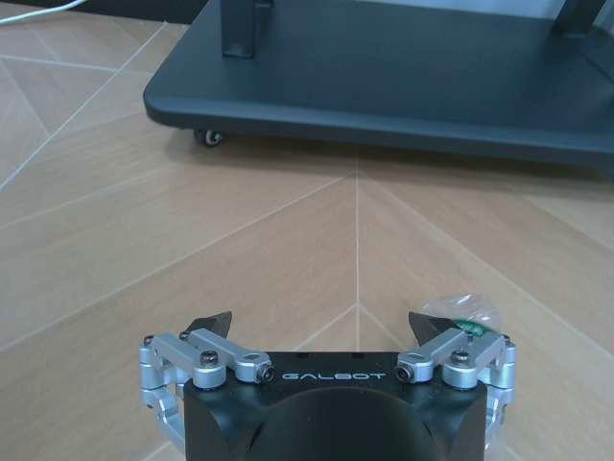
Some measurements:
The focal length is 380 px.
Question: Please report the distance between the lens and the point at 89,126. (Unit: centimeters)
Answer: 49.9 cm.

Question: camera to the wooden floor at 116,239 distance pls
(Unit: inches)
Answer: 14.6 in.

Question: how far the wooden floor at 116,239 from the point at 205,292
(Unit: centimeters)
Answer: 11.4 cm.

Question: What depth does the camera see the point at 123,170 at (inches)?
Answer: 17.4 in.

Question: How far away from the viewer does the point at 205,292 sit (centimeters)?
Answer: 33.6 cm.

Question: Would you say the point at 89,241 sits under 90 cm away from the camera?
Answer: Yes.

